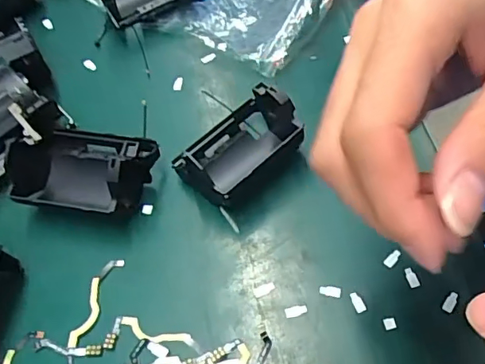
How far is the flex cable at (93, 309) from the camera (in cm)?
26.9
